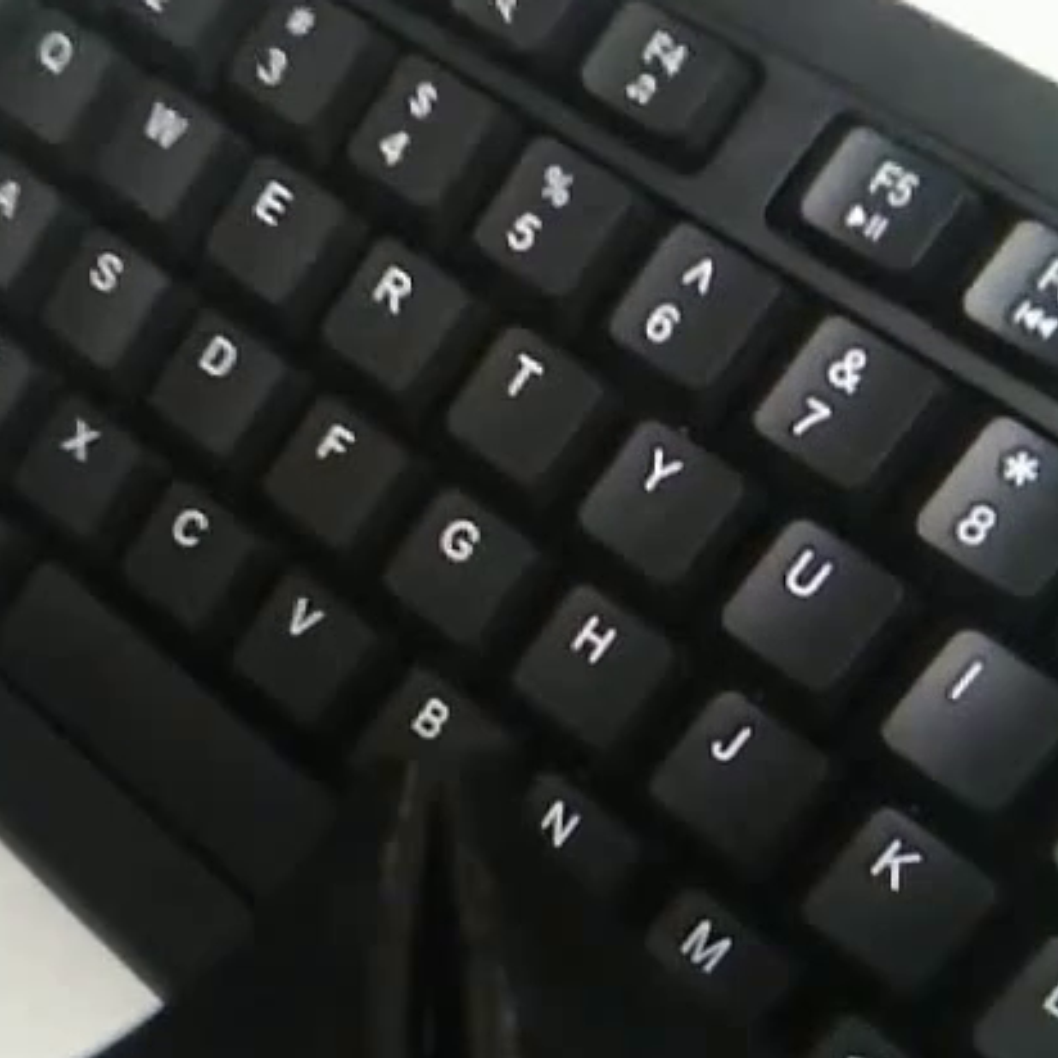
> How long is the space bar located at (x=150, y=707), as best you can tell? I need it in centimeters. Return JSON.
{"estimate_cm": 4.8}
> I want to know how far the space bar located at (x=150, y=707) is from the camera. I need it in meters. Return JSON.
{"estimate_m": 0.159}
